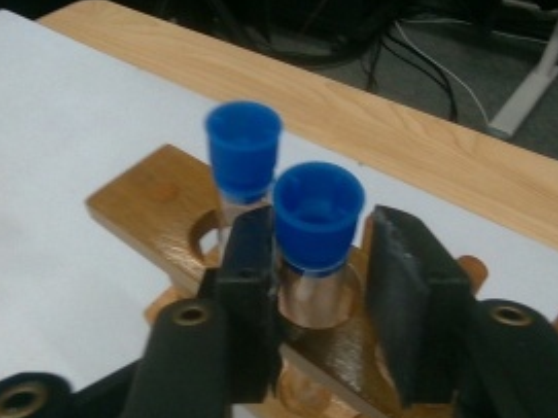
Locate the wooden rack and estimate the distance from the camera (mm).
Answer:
[153,209], 134 mm

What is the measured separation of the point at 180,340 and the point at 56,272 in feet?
0.623

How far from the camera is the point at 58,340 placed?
7.82 inches

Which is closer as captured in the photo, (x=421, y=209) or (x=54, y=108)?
(x=421, y=209)

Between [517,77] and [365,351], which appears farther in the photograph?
[517,77]

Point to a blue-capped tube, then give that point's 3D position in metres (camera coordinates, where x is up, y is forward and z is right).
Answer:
(316, 246), at (-0.006, 0.069, 0.006)

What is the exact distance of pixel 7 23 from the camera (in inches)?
16.51

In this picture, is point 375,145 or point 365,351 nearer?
point 365,351

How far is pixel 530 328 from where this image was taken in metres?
0.064

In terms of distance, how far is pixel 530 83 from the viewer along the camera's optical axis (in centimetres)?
137.9

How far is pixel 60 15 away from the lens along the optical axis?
0.473 meters

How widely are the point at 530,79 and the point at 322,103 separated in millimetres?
1327

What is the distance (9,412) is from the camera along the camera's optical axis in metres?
0.054

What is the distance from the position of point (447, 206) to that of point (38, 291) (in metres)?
0.216

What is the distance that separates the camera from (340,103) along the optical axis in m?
0.350

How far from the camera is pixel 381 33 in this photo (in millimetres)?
1659

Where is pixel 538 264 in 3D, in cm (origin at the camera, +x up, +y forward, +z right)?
(-2.7, 21.9, 12.8)

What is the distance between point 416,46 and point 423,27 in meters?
0.147

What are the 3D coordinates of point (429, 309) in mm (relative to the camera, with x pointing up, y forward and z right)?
(-16, 68, 23)
